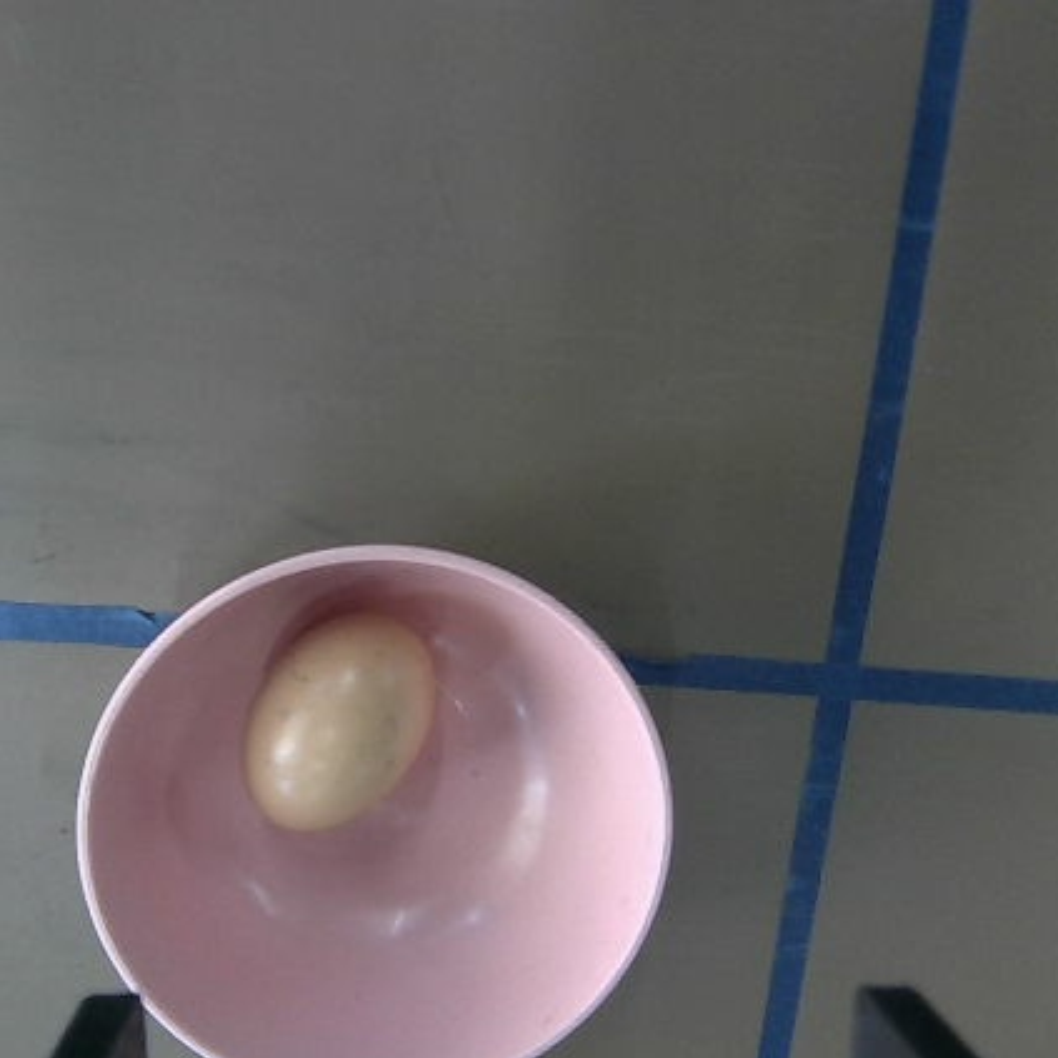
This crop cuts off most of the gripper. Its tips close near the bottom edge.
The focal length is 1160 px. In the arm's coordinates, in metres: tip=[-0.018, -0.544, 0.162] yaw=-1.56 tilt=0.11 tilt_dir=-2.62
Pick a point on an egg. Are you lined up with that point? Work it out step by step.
Egg: pixel (341, 714)
Where the gripper would land: (426, 737)
Error right in the picture ≈ -0.021 m
Error up in the picture ≈ 0.007 m
Picture right, in the arm's axes = (cos(yaw), sin(yaw)) = (cos(-1.56), sin(-1.56)) = (0.011, -1.000)
Picture up, in the arm's axes = (-sin(yaw), cos(yaw)) = (1.000, 0.011)
Move = error right × picture right + error up × picture up = -0.021 × (0.011, -1.000) + 0.007 × (1.000, 0.011) = (0.007, 0.021) m
Target = tip + move = (-0.018, -0.544) + (0.007, 0.021) = (-0.011, -0.523) m
Distance to move = √(0.007² + 0.021²) = 0.022 m
Lined up (within 0.02 m)? 0.022 ≥ 0.02, so no
